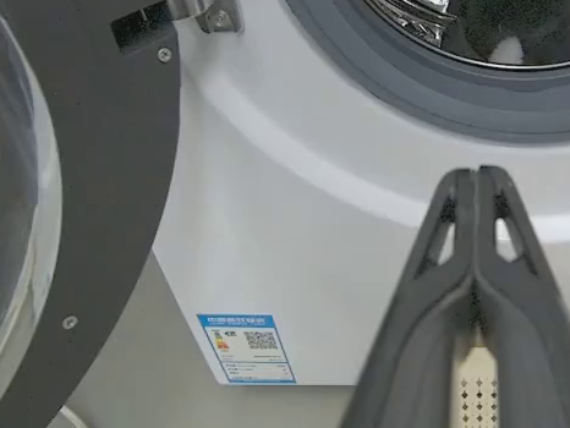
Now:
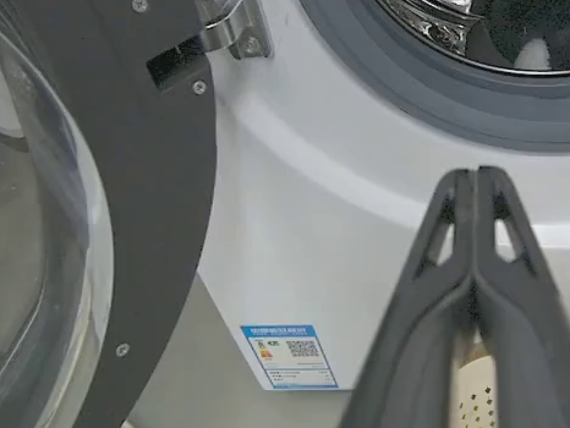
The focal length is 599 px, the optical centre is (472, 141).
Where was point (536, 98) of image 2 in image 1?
[509, 90]
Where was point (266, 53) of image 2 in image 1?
[236, 28]
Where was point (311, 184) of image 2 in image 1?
[276, 166]
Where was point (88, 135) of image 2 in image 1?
[46, 89]
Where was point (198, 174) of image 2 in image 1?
[159, 145]
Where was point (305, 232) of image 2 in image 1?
[267, 217]
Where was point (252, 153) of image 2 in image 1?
[216, 131]
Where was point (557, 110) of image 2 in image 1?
[528, 102]
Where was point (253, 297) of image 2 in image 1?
[212, 285]
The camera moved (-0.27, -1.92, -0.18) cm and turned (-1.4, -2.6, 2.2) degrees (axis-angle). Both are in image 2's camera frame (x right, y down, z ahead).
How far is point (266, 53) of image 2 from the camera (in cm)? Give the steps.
In image 1: (236, 28)
Lens distortion: small
Corrected for the turn = (236, 28) rotated by (1.4, 2.6, -2.2) degrees = (261, 23)
Parallax in y = 23 - 53 = -30 px
Pixels from centre = 23 - 141 = -118 px
Depth = (focal length · move down - pixels from centre · move ahead) / parallax = (599 · (-1.92) - (-118) · (-0.18)) / (-30) = (-1150.08 - 21.24) / (-30) = -1171.32 / (-30) = 39.0 cm
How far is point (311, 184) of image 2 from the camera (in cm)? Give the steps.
In image 1: (276, 166)
Lens distortion: small
Corrected for the turn = (276, 166) rotated by (1.4, 2.6, -2.2) degrees = (307, 158)
Parallax in y = 158 - 184 = -26 px
Pixels from centre = 158 - 141 = 17 px
Depth = (focal length · move down - pixels from centre · move ahead) / parallax = (599 · (-1.92) - 17 · (-0.18)) / (-26) = (-1150.08 - (-3.06)) / (-26) = -1147.02 / (-26) = 44.1 cm
